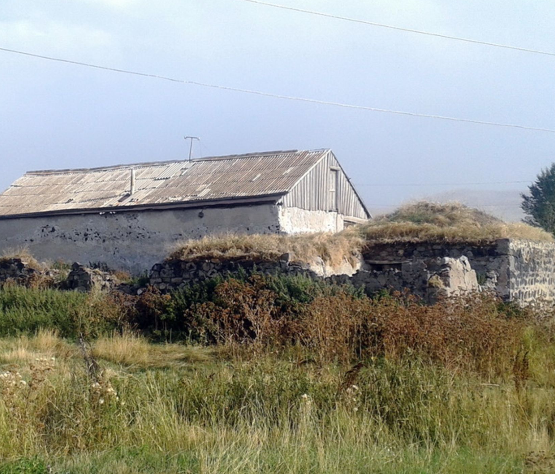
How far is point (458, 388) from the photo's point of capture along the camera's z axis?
6.37 m

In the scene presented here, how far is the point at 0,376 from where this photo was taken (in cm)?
623

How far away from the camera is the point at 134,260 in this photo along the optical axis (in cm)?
2606

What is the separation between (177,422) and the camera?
19.3 feet

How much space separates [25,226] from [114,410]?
24.4m

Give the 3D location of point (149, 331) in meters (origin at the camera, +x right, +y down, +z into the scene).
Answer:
(-2.70, 1.99, 14.11)

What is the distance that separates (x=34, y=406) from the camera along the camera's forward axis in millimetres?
5898

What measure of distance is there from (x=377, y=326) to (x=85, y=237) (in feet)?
67.1

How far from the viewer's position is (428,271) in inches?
515

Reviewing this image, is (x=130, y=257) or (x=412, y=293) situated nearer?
(x=412, y=293)

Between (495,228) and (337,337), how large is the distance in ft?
32.6

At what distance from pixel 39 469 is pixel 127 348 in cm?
659

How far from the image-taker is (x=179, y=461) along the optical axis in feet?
16.4

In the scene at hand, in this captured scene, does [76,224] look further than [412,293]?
Yes

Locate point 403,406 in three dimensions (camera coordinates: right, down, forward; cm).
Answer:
(114, 154, 611)

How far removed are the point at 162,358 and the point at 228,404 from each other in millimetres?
5099

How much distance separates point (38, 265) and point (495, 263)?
13.0 m

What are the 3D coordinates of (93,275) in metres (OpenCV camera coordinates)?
(-4.83, 1.01, 17.55)

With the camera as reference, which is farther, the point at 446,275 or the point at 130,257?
the point at 130,257

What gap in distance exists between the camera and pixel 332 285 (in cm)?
1355

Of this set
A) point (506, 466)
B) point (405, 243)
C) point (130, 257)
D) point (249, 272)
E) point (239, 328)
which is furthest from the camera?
point (130, 257)

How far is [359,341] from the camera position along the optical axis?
887 cm

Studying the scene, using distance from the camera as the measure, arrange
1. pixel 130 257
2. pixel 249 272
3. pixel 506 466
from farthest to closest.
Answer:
pixel 130 257 > pixel 249 272 > pixel 506 466
